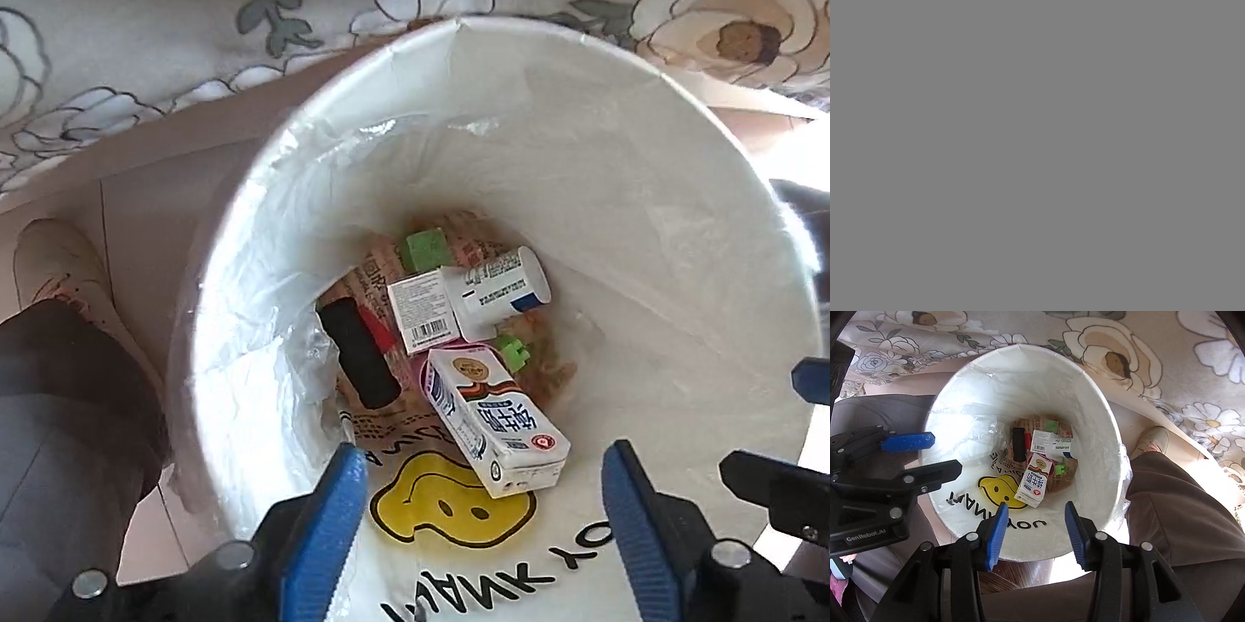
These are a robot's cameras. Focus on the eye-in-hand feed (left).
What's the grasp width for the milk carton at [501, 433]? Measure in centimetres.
5.7cm
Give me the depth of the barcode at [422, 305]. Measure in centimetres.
38.9cm
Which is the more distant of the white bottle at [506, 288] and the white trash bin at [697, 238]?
The white bottle
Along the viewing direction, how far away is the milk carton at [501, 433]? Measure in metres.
0.311m
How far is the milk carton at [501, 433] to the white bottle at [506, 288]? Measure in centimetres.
11.4cm
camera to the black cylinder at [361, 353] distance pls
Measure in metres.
0.389m
